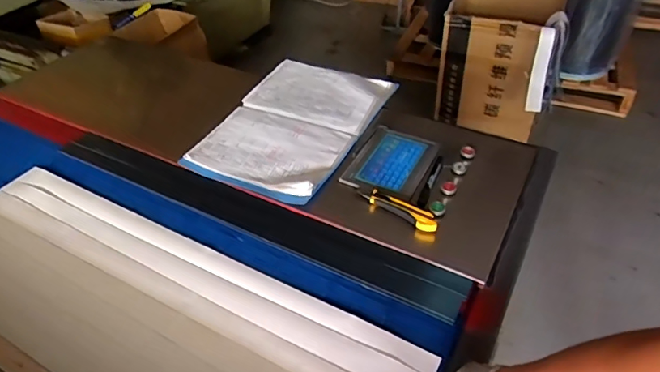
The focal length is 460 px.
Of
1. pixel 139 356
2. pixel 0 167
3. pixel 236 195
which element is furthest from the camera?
pixel 0 167

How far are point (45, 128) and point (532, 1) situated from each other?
1858mm

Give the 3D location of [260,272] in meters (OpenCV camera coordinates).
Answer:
(-0.114, 0.142, 0.762)

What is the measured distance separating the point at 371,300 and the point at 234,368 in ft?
0.730

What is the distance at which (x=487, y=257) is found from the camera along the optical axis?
762 mm

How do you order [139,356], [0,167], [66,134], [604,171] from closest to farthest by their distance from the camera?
[139,356], [0,167], [66,134], [604,171]

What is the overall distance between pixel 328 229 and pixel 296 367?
25.5 cm

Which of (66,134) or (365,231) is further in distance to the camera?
(66,134)

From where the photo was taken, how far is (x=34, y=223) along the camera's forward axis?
34.10 inches

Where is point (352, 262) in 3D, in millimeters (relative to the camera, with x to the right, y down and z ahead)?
(38, 127, 773)

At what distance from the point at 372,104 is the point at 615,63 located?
1736 millimetres

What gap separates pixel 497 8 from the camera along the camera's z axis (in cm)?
203.6

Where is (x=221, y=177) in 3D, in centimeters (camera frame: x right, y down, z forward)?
(-21.7, -1.8, 93.0)

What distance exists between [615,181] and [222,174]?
5.408 feet

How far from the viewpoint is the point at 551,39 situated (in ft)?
5.501

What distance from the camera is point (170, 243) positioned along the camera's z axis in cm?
81.5

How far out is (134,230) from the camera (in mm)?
843

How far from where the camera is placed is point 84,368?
63.8 centimetres

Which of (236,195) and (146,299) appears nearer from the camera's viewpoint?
(146,299)

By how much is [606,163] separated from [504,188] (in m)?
1.310

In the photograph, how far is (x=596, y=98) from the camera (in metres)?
2.157

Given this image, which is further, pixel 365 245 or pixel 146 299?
pixel 365 245

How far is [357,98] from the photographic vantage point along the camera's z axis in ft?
3.554
